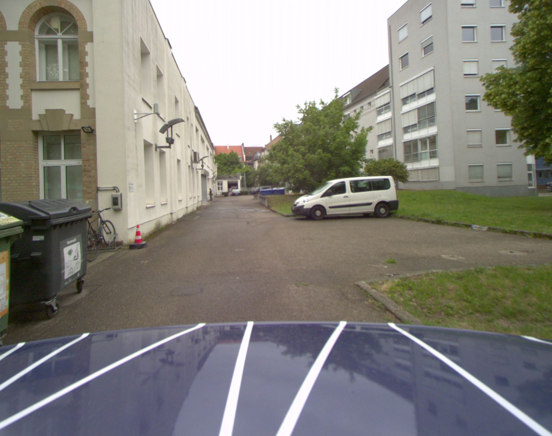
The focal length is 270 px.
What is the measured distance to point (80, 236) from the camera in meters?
3.78

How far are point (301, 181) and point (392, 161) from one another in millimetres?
11119

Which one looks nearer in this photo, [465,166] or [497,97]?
[497,97]

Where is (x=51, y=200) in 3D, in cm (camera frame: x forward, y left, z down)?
(755, 670, -52)

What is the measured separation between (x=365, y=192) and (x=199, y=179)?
16.7 m

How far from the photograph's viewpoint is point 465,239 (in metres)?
8.33

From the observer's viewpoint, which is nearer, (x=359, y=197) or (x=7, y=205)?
(x=7, y=205)

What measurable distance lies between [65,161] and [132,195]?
2328mm

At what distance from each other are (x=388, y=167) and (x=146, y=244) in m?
23.6

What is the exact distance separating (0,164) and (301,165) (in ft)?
53.4

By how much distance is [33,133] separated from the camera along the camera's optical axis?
6.60m

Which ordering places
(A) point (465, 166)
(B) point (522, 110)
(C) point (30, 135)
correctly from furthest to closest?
(A) point (465, 166)
(B) point (522, 110)
(C) point (30, 135)

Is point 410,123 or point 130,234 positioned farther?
point 410,123

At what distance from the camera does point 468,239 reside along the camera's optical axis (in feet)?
27.1

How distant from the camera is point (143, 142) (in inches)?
336

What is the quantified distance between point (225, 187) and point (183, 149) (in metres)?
47.0

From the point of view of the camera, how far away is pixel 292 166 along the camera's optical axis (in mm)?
19960

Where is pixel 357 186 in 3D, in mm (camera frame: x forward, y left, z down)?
(14536, -4125, -1689)

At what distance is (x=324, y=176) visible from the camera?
76.2 ft

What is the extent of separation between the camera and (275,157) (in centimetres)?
2359

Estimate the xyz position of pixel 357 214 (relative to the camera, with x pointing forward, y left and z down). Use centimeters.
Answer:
(1293, -363, -22)

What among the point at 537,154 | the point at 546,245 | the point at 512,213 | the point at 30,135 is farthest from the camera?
the point at 512,213

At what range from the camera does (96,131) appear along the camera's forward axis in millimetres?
6746
